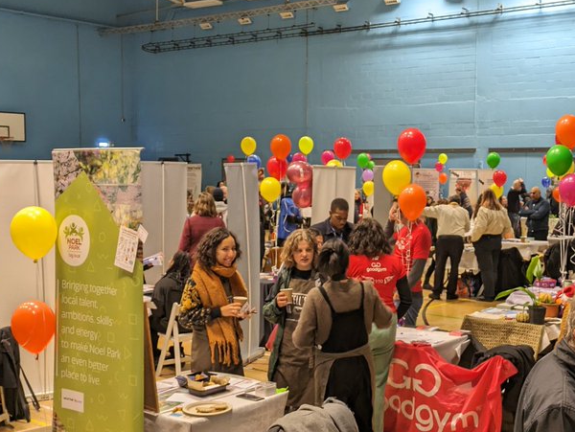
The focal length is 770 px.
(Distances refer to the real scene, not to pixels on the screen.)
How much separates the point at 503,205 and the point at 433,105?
627 centimetres

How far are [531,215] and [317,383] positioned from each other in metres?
8.78

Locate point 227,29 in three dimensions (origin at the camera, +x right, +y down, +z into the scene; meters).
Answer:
(-1.51, -4.85, 20.67)

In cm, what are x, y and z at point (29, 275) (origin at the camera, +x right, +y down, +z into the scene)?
(-207, 49, 652)

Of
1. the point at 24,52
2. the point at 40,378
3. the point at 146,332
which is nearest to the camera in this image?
the point at 146,332

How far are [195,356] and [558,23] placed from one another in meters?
12.3

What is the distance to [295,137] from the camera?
763 inches

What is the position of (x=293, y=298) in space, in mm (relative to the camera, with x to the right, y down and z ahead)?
(41, 487, 4560)

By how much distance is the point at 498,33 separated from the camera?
50.6 feet

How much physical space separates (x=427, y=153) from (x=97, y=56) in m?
10.6

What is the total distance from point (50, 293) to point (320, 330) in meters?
3.33

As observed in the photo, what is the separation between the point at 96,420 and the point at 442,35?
14215 mm

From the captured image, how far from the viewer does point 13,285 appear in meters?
6.45

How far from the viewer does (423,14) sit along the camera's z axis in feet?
54.9

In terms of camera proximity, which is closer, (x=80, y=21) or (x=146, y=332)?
(x=146, y=332)

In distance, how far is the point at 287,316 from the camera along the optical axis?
4544 mm

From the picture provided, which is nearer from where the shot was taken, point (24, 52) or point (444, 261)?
point (444, 261)

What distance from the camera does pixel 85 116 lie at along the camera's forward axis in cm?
2251

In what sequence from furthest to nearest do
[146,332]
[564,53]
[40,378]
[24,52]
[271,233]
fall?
[24,52] → [564,53] → [271,233] → [40,378] → [146,332]

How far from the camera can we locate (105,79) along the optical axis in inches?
901

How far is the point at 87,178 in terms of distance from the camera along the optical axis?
12.2 feet

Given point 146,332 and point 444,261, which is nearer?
point 146,332

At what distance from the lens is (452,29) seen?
16.2 m
